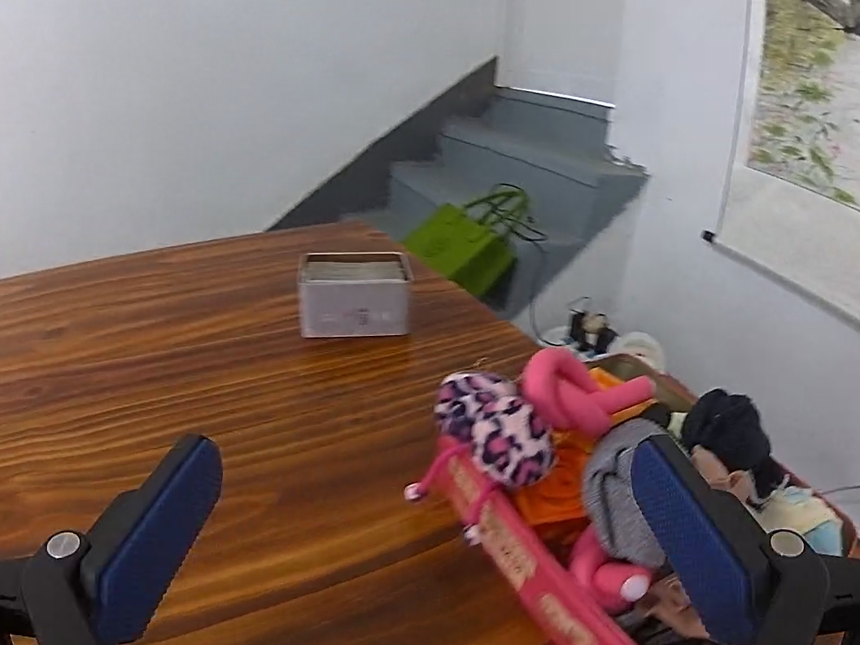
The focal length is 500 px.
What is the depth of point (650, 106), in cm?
127.8
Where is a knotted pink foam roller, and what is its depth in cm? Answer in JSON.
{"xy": [569, 385], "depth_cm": 26.4}
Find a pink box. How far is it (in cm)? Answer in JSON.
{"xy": [549, 600], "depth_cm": 21.2}
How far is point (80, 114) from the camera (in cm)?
137.6
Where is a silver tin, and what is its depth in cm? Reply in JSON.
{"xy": [355, 295], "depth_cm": 47.3}
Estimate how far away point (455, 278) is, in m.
1.221
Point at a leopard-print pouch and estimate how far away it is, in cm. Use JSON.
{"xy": [496, 429], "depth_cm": 23.4}
